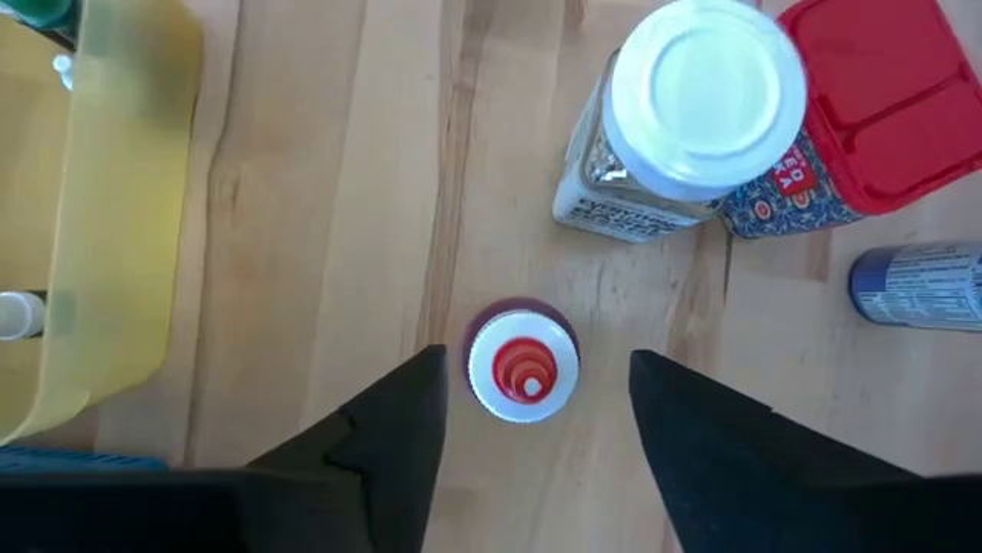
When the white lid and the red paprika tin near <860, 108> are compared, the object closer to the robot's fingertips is the white lid.
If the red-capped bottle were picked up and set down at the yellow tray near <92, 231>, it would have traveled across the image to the left.
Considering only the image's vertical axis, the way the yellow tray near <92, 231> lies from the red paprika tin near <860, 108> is down.
